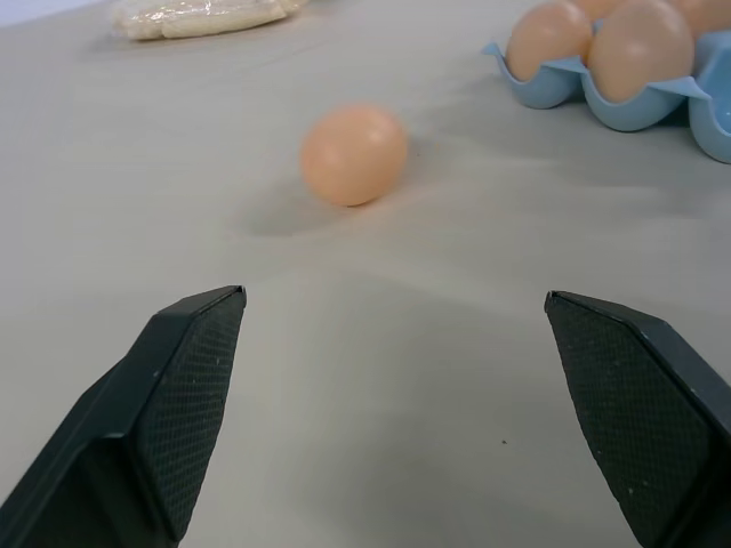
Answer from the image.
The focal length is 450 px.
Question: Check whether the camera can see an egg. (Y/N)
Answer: Y.

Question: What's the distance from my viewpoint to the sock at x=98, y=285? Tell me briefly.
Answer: I don't see any sock in this image.

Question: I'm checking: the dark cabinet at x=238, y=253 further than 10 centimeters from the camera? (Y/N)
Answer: I can't spot any dark cabinet.

